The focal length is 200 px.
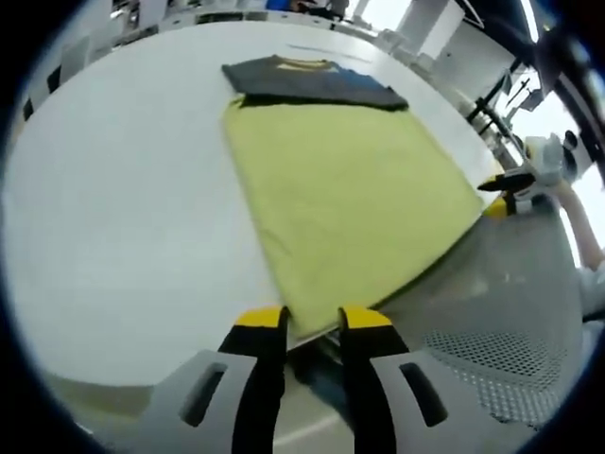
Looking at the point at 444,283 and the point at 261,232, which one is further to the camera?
the point at 444,283

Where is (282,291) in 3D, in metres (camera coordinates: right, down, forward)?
(-0.019, 0.046, 0.125)

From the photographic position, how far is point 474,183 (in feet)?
0.99

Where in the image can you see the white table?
[123, 218]

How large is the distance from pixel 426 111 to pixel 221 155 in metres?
0.51

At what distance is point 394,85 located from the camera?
0.42 meters

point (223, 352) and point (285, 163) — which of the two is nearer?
point (223, 352)

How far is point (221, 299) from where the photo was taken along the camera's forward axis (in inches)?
4.43

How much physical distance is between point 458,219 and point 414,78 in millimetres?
800

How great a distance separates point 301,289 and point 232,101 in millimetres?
217

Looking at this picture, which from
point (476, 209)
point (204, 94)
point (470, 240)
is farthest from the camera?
point (476, 209)

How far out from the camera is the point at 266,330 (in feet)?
0.27

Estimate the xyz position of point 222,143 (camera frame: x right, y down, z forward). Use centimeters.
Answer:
(-8.4, -7.5, 16.8)

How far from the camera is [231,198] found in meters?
0.15

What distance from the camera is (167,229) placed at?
120 mm

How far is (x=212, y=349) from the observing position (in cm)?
9.5

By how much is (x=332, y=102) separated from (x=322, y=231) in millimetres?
208

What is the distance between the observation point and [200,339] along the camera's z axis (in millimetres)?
96
